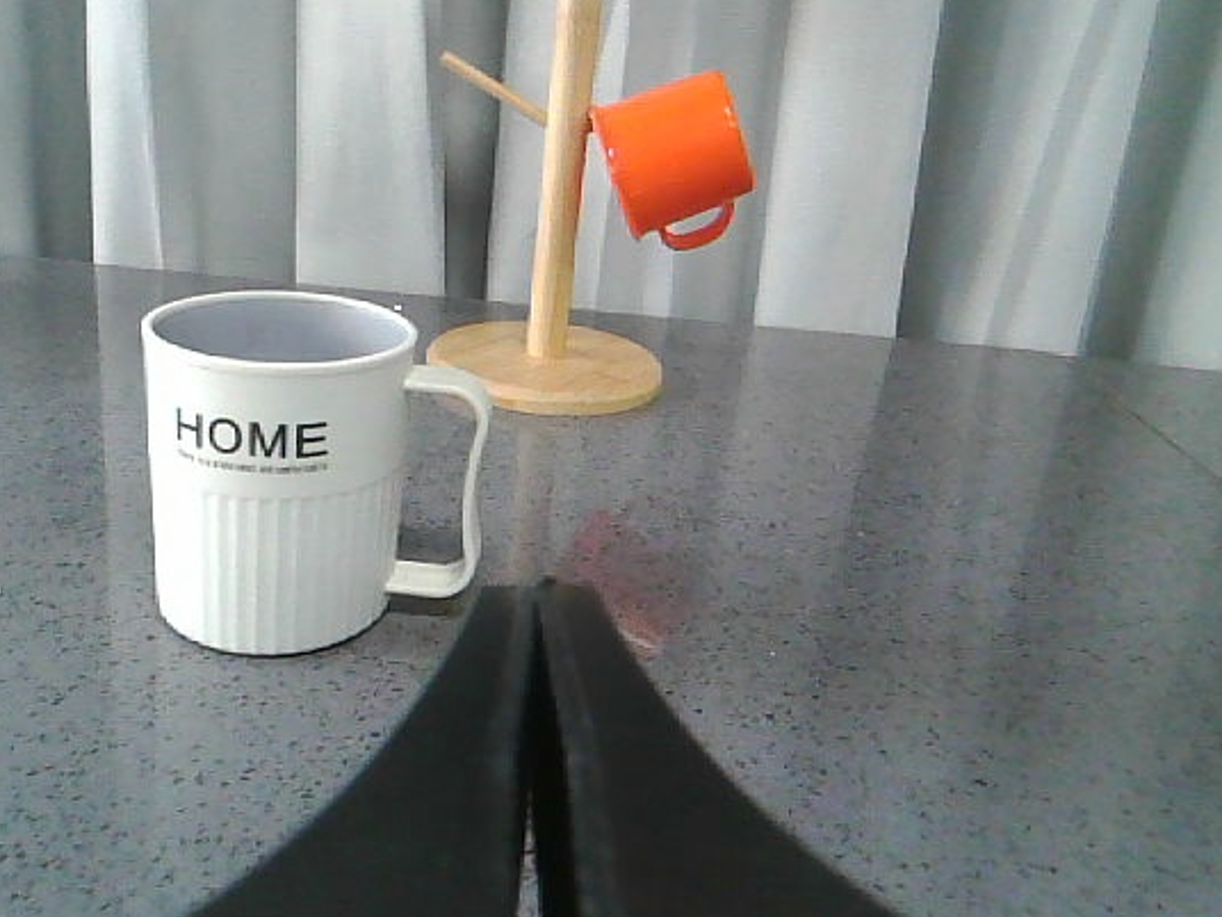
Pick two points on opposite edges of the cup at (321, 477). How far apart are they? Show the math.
Real size ~ 11.9 cm
Edge pixels: (313, 292), (329, 647)
Size in pixels = sqrt((329 - 313)**2 + (647 - 292)**2) = 355 px
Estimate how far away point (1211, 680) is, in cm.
38.0
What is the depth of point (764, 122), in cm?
73.6
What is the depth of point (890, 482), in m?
0.522
